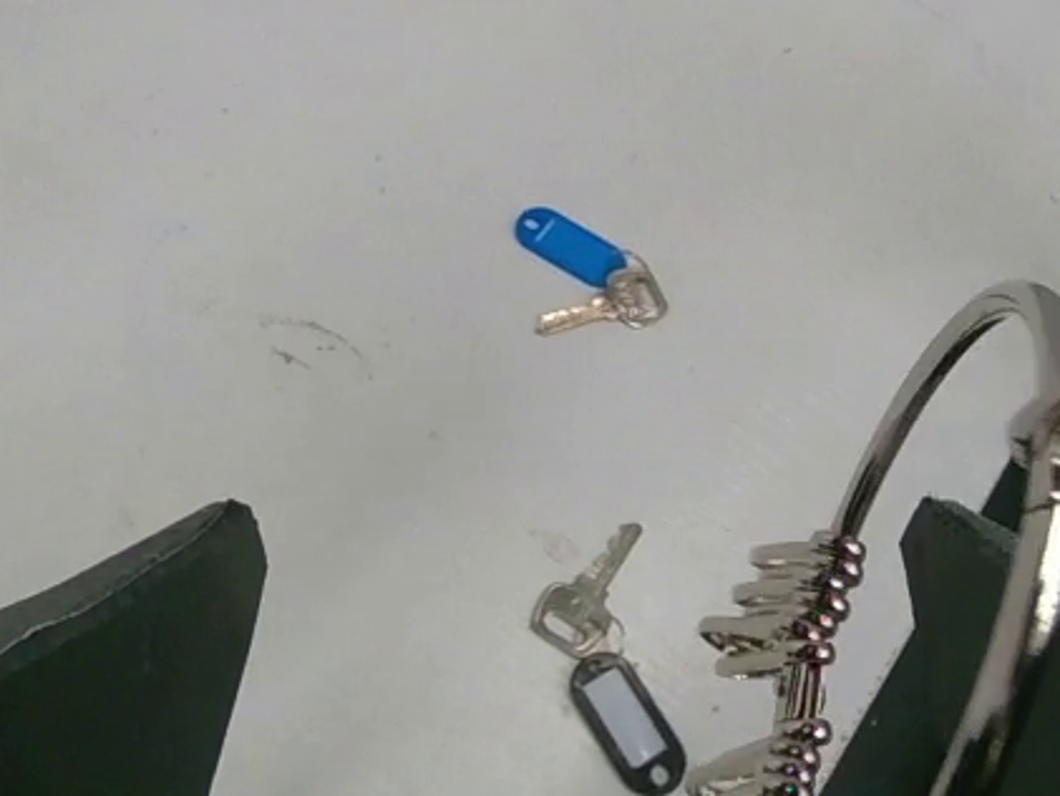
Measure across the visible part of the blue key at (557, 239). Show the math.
Physical size ≈ 4.4 cm
Edge pixels: (518, 217), (612, 271)
Size in pixels = √((612 - 518)² + (271 - 217)²) = 108 px
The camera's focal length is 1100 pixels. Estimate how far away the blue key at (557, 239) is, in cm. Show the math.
Depth = focal length · physical size / size in pixels = 1100 · 4.4 / 108 = 44.8 cm
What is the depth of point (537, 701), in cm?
34.4
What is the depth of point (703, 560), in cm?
37.9
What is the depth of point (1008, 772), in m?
0.111
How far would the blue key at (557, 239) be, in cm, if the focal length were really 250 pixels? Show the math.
Depth = focal length · physical size / size in pixels = 250 · 4.4 / 108 = 10.2 cm
